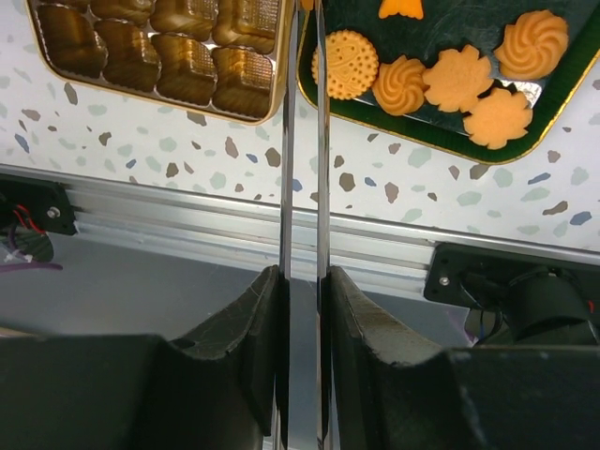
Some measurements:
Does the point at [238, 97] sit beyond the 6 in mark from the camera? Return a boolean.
True

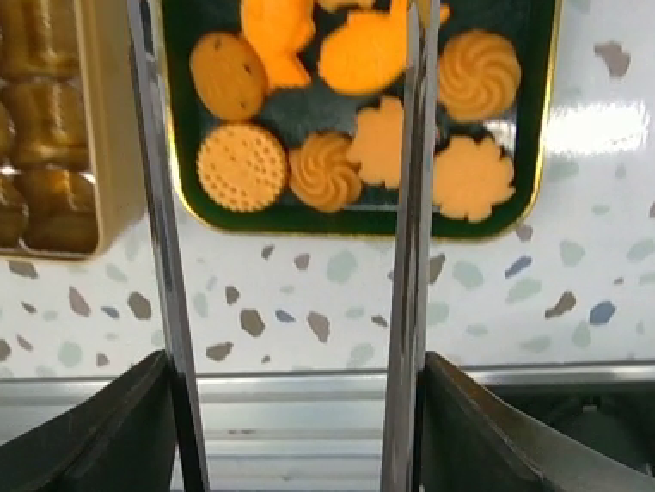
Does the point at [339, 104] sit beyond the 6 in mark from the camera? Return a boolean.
True

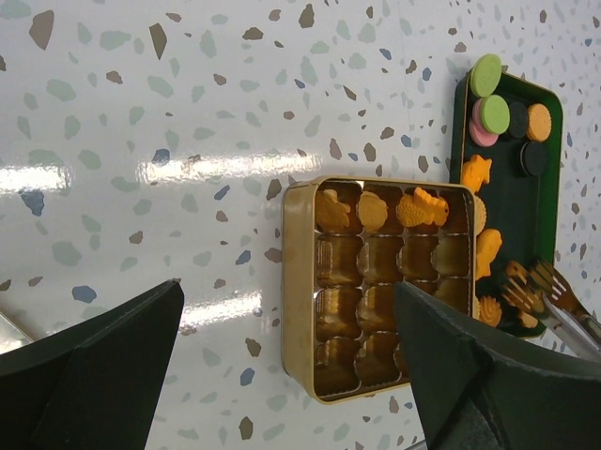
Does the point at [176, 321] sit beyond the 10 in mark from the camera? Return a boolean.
False

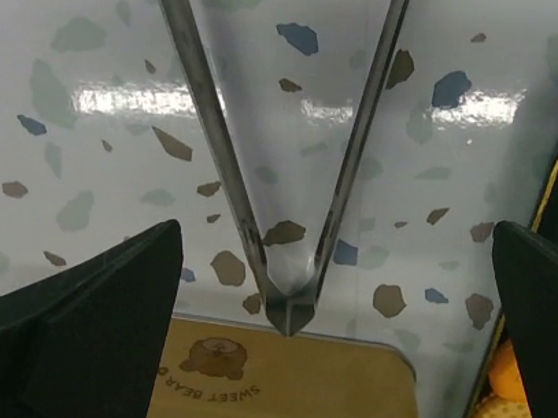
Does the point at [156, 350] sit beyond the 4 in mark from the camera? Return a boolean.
True

